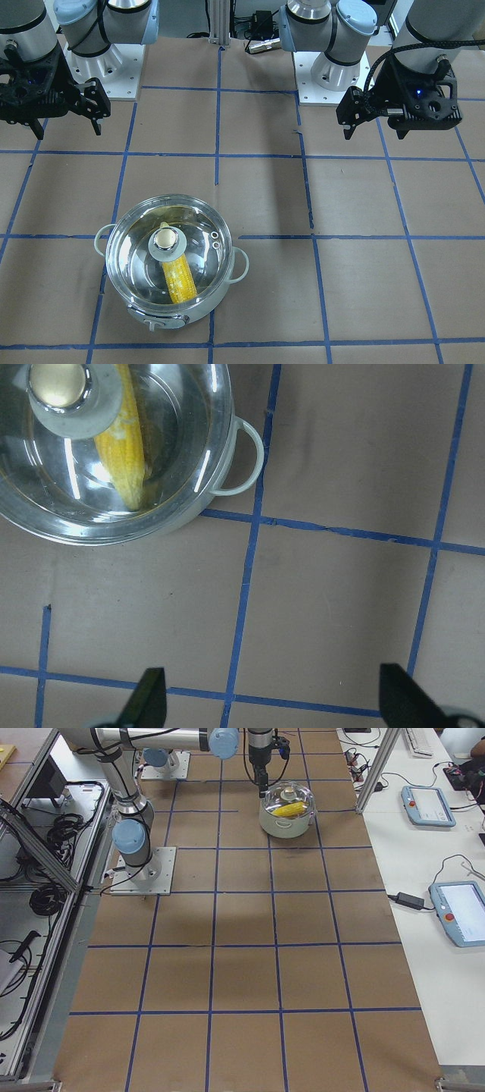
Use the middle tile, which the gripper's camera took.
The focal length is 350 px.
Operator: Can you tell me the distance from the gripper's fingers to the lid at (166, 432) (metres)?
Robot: About 0.312 m.
